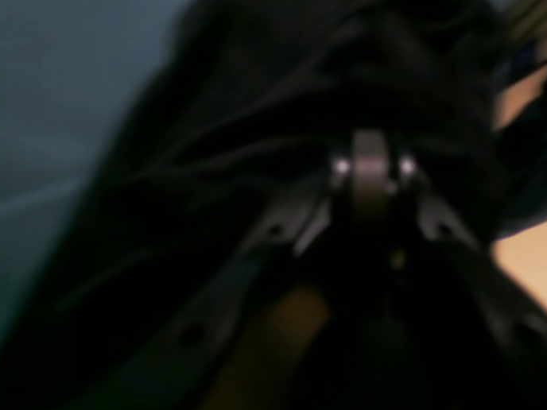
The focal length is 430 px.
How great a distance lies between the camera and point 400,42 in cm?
23.4

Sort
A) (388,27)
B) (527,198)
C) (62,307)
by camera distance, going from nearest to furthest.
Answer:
(62,307) → (388,27) → (527,198)

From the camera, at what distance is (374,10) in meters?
0.239

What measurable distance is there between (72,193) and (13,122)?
0.037 metres

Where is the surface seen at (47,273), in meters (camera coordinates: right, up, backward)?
(-0.082, -0.026, -0.184)

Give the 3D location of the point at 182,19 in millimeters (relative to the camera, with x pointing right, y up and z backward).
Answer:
(-44, 95, -236)

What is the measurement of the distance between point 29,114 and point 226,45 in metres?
0.092

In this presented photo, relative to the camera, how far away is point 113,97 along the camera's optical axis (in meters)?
0.213

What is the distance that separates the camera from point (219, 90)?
220 millimetres

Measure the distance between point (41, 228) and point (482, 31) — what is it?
261 millimetres

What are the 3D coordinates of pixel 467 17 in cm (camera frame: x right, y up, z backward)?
(12.2, 12.0, -25.4)

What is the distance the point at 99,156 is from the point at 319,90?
9.9 centimetres

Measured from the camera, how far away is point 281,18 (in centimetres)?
23.9

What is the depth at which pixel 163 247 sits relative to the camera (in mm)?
185

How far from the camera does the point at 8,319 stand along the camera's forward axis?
0.177 metres

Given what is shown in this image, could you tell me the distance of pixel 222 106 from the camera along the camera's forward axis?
215 millimetres

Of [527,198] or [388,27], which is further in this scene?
[527,198]

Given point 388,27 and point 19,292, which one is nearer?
point 19,292

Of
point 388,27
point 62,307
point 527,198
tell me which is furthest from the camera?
point 527,198

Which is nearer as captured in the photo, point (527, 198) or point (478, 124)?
point (478, 124)

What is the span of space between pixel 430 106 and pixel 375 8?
0.069 meters

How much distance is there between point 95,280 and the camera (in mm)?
183
